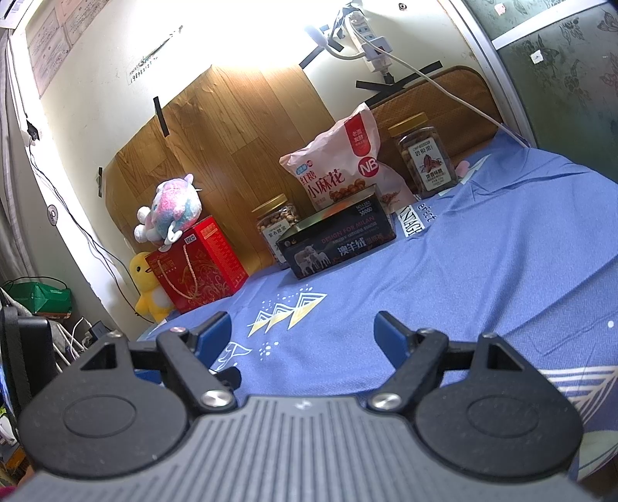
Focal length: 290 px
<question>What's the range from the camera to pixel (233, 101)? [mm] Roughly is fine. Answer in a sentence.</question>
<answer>Pixel (233, 101) has a depth from the camera of 613 millimetres.</answer>
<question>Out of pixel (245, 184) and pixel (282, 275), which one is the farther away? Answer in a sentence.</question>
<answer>Comparing pixel (245, 184) with pixel (282, 275), the object at greater depth is pixel (245, 184).</answer>
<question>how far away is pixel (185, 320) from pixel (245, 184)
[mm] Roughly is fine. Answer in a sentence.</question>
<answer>From pixel (245, 184) to pixel (185, 320) it is 361 millimetres.</answer>
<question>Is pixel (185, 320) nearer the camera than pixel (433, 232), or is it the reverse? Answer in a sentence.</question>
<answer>For pixel (185, 320) versus pixel (433, 232), closer to the camera is pixel (433, 232).</answer>
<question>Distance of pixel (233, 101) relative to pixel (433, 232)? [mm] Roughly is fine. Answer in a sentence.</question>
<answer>A straight line from pixel (433, 232) to pixel (233, 101) would be 541 millimetres long.</answer>
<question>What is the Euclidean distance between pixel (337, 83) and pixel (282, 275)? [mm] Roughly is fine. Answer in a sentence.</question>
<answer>The estimated distance from pixel (282, 275) to pixel (337, 83) is 453 millimetres.</answer>
